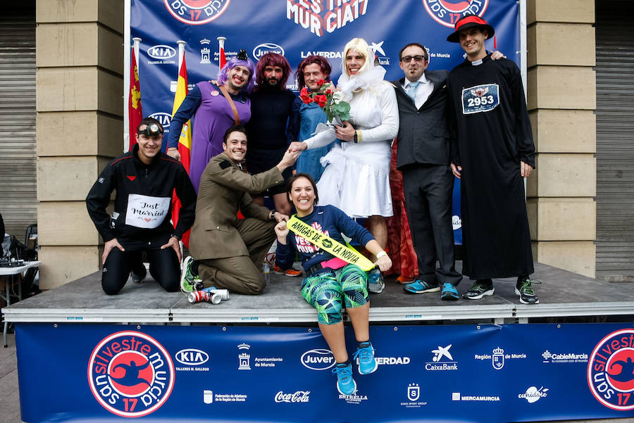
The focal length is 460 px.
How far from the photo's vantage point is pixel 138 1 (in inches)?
192

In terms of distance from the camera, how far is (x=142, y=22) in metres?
4.88

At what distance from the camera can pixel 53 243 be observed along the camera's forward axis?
16.1ft

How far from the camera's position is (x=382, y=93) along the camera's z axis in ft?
11.8

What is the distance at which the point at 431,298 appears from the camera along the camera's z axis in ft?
10.6

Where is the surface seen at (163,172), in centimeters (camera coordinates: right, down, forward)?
(-122, -31, 365)

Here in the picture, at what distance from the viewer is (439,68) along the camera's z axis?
16.3 feet

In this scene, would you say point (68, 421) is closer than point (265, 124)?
Yes

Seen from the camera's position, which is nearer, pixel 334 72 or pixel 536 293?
pixel 536 293

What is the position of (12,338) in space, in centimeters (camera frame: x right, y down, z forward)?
(-297, 124, 448)

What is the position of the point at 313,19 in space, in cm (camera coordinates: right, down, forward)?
(-3, -206, 493)

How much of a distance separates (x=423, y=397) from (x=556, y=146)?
133 inches

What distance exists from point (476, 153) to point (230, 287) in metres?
2.02

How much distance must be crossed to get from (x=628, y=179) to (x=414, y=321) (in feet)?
15.0

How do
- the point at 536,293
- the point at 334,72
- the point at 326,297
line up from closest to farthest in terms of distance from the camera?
1. the point at 326,297
2. the point at 536,293
3. the point at 334,72

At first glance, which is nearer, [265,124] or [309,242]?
[309,242]

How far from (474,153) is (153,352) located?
2537 mm

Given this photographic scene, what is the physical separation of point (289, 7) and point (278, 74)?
4.02ft

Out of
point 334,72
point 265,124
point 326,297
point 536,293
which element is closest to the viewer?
point 326,297

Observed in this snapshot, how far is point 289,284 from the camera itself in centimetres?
372

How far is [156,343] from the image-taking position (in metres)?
2.92

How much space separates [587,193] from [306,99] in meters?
3.39

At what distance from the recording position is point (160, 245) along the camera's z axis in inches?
145
